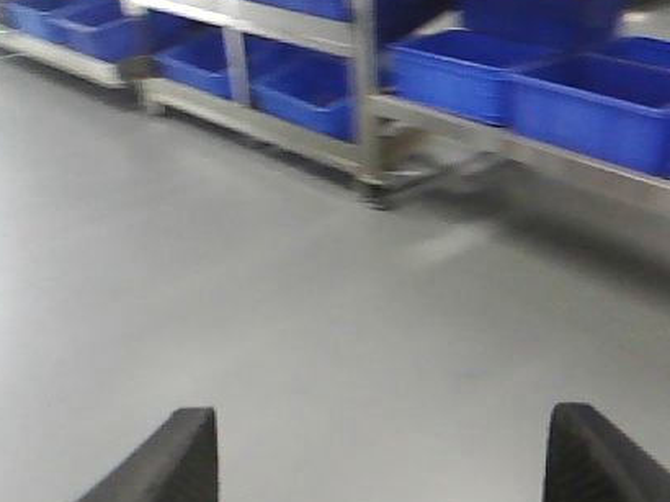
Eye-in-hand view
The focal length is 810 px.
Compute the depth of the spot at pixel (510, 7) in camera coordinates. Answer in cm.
roughly 247.0 centimeters
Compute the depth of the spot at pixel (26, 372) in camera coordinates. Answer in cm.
roughly 189.9 centimeters
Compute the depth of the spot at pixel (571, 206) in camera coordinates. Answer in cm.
roughly 253.6 centimeters
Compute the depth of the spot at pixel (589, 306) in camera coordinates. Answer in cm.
roughly 202.6 centimeters
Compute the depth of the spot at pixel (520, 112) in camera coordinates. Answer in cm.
roughly 210.2 centimeters
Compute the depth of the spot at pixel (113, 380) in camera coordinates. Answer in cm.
roughly 185.1 centimeters
